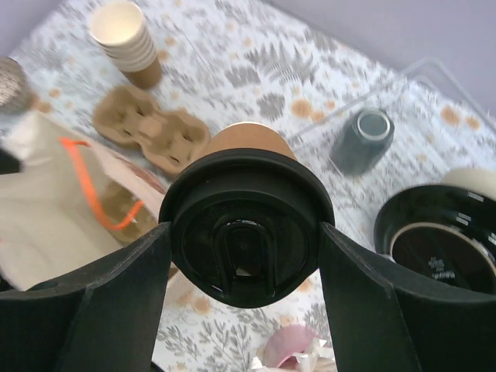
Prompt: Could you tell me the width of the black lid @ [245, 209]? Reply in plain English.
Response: roughly 7.7 cm

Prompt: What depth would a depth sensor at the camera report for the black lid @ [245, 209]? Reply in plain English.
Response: The depth is 13.3 cm.

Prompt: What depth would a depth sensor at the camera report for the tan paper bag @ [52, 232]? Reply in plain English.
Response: Maybe 34.0 cm.

